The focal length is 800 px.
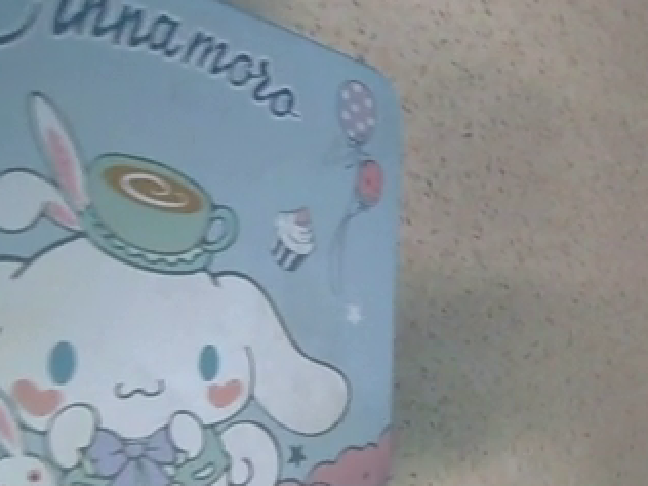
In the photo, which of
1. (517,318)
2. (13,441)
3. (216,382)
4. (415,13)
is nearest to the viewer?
(13,441)

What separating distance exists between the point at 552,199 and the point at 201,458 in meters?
0.334

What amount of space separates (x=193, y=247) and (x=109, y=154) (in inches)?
1.05

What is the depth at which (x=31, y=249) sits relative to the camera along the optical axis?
0.511ft

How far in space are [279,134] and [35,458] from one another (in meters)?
0.093

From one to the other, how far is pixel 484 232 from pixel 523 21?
128 mm

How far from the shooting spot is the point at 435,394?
367mm

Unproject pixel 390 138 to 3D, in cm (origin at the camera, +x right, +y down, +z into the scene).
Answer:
(2.0, -3.0, 23.4)

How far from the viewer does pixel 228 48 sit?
19.3 cm

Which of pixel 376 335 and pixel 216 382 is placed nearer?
pixel 216 382

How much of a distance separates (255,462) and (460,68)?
0.263m

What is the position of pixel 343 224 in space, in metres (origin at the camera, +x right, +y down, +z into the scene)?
(0.006, -0.005, 0.217)

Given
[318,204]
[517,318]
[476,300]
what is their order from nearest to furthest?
[318,204], [476,300], [517,318]

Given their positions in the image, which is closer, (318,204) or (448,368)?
(318,204)

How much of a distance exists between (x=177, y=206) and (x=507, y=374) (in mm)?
281

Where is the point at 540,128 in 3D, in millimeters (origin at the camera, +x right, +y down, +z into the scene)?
(124, -66, 454)

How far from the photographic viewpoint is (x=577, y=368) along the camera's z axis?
18.71 inches

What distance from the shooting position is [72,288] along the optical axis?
161 mm

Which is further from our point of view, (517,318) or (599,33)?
(599,33)

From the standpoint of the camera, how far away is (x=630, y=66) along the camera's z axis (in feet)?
1.827

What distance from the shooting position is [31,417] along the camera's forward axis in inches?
6.04

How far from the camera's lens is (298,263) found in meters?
0.204

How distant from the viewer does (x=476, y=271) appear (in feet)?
1.311
